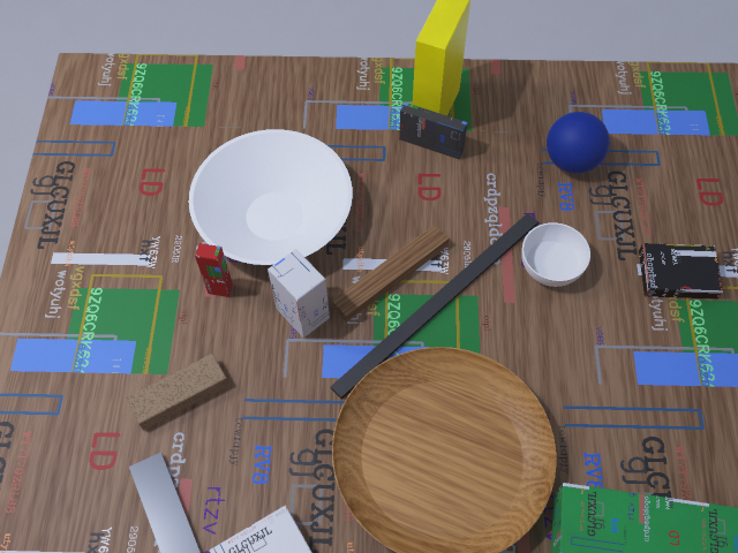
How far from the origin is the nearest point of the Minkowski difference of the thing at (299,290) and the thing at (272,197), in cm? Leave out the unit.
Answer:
0.9
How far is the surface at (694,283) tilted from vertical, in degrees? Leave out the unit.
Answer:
89
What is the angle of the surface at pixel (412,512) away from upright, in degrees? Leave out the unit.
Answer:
90
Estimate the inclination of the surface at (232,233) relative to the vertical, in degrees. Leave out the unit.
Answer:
51
